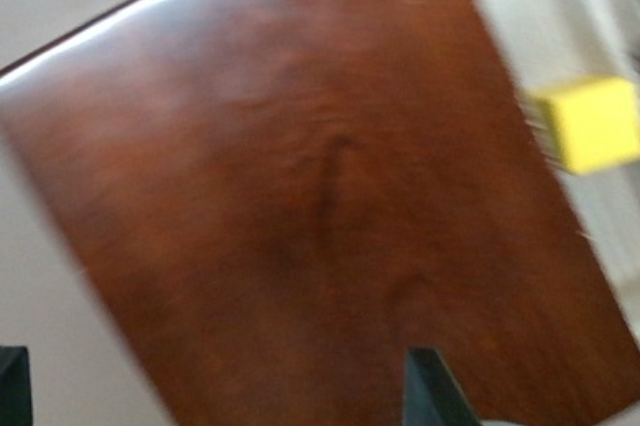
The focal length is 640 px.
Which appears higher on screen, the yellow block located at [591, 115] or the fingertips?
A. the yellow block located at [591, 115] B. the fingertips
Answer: A. the yellow block located at [591, 115]
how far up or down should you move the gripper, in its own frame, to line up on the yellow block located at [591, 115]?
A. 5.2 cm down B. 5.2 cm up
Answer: B. 5.2 cm up
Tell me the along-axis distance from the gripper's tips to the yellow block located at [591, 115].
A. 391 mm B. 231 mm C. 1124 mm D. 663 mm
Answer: B. 231 mm
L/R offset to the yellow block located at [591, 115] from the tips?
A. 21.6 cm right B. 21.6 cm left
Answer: A. 21.6 cm right
